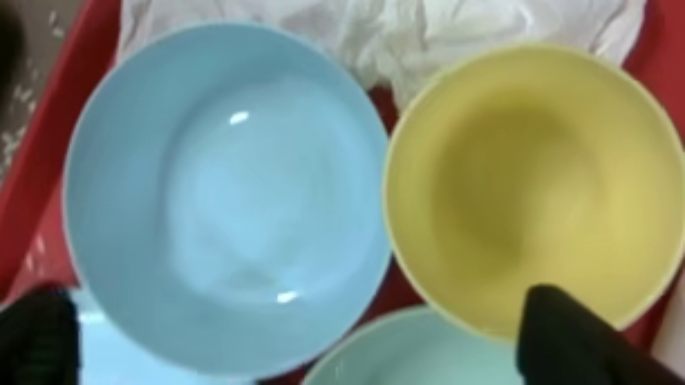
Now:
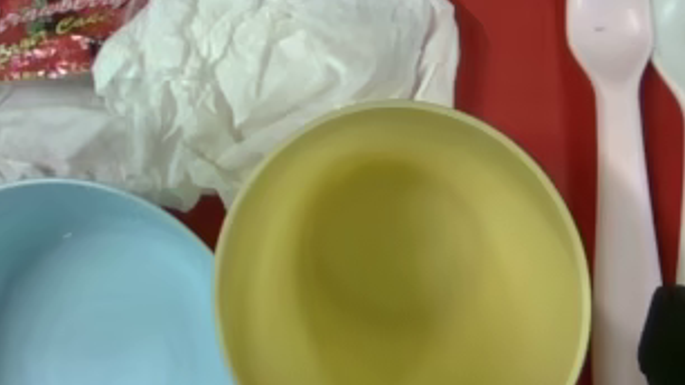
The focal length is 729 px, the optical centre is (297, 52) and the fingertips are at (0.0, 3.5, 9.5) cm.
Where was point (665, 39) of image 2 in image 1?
out of view
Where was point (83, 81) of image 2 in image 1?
out of view
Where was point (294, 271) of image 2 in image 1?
[435, 170]
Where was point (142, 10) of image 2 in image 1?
out of view
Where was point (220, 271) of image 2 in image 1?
[394, 145]
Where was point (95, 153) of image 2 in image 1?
[303, 22]
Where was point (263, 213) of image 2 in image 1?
[431, 112]
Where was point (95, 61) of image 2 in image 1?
out of view
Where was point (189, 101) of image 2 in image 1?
[395, 4]
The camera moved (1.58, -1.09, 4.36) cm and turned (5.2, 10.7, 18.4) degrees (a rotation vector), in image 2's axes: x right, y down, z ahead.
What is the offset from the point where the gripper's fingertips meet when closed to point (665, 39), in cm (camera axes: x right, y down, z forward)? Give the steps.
In image 1: out of view, so can't triangulate
Depth ≈ 22.0 cm
Right of the camera = (x - centre x) * depth / focal length = (665 - 297) * 22.0 / 729 = 11.1 cm
Down from the camera = (y - centre y) * depth / focal length = (39 - 52) * 22.0 / 729 = -0.4 cm
From the fingertips = (right, down, depth) - fingertips = (11.1, -0.4, 22.0) - (0.0, 3.5, 9.5) = (11.1, -3.9, 12.5) cm
If I closed now, would that point be between the fingertips? no
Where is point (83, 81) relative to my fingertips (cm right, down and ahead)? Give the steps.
In image 1: out of view, so can't triangulate
Depth ≈ 23.6 cm
Right of the camera = (x - centre x) * depth / focal length = (83 - 297) * 23.6 / 729 = -6.9 cm
Down from the camera = (y - centre y) * depth / focal length = (81 - 52) * 23.6 / 729 = 0.9 cm
From the fingertips = (right, down, depth) - fingertips = (-6.9, 0.9, 23.6) - (0.0, 3.5, 9.5) = (-6.9, -2.6, 14.1) cm
If I closed now, would that point be between the fingertips? no
